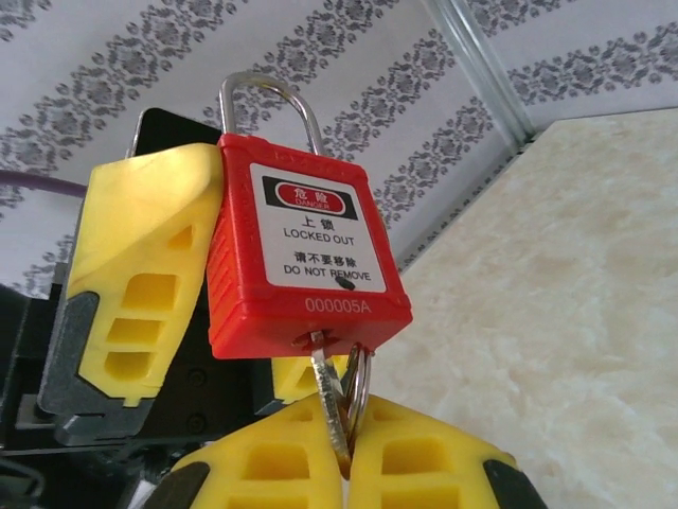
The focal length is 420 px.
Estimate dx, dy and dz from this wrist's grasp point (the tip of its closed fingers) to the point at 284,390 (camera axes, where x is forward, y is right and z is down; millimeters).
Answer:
(36, -18, 6)

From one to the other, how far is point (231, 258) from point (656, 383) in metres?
0.36

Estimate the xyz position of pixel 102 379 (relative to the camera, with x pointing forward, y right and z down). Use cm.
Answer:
(9.9, -5.7, 2.9)

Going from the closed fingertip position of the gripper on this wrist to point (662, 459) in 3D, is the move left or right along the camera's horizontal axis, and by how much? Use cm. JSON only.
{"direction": "right", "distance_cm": 21.5}

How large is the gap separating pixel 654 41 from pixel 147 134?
22.86 inches

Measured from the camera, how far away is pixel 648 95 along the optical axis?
53.2 cm

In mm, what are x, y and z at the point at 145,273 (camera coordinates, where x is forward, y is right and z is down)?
(87, -40, 3)

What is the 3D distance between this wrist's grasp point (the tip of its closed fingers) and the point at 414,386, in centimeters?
40.1

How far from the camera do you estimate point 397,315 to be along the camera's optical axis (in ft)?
0.29

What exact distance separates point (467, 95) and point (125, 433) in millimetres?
745

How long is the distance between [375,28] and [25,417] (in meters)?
0.68

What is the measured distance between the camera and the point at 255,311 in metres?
0.07

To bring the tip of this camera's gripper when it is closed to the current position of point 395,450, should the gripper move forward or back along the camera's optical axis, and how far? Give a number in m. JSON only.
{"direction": "back", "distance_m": 0.022}

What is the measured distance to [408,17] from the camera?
2.146ft

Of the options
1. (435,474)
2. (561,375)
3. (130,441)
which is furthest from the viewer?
(561,375)

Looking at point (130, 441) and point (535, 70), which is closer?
point (130, 441)

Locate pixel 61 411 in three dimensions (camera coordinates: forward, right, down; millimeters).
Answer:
(100, -68, 37)

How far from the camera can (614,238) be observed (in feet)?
1.42

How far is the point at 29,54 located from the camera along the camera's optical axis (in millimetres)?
512

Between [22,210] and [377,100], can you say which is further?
[377,100]

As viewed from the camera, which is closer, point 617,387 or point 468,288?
point 617,387

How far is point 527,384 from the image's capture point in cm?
37.9

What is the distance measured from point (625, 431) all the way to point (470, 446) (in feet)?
1.02

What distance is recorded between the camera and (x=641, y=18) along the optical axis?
472mm

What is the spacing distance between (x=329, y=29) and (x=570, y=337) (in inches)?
20.96

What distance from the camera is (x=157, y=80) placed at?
0.56 m

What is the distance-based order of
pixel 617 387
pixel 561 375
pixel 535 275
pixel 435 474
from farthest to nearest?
1. pixel 535 275
2. pixel 561 375
3. pixel 617 387
4. pixel 435 474
